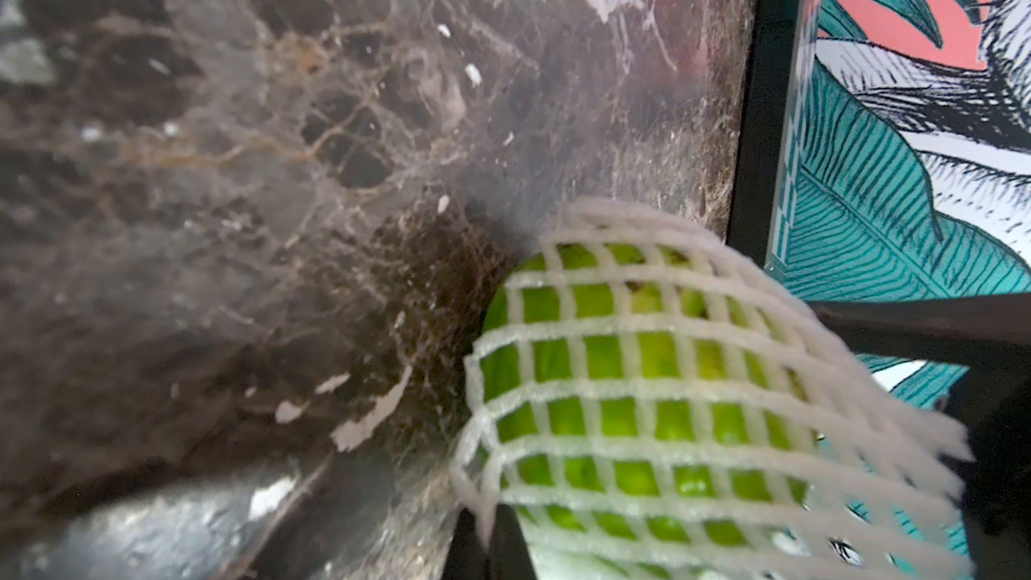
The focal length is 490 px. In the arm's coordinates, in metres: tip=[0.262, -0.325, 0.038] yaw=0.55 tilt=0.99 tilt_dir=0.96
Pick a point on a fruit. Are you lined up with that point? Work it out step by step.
Fruit: at (646, 405)
Where the gripper would land if it went straight down: (402, 490)
Gap right in the image ≈ 0.013 m
Gap up in the image ≈ 0.026 m
Image right, in the arm's axes = (cos(yaw), sin(yaw)) = (cos(0.55), sin(0.55)) = (0.853, 0.523)
Image up, in the arm's axes = (-sin(yaw), cos(yaw)) = (-0.523, 0.853)
Move = gap right × image right + gap up × image up = 0.013 × (0.853, 0.523) + 0.026 × (-0.523, 0.853) = (-0.003, 0.029) m
Goal = tip + move = (0.262, -0.325) + (-0.003, 0.029) = (0.259, -0.296) m
Length of the move = √((-0.003)² + 0.029²) = 0.029 m
Lined up (within 0.02 m)? 0.029 ≥ 0.02, so no
